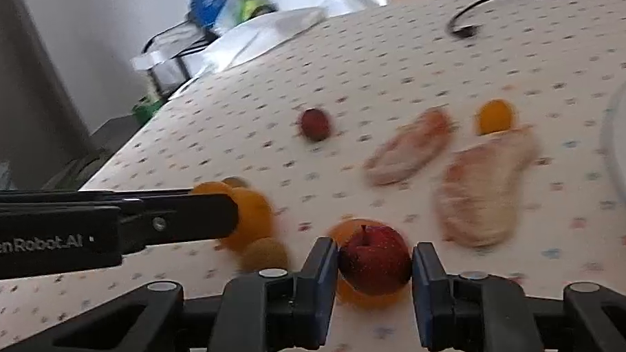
breadth of the small red apple near (373,262)	1.8 cm
more remote of the small red fruit near (316,126) and the small red apple near (373,262)	The small red fruit
Distance (the small red fruit near (316,126), the small red apple near (373,262))	25.6 cm
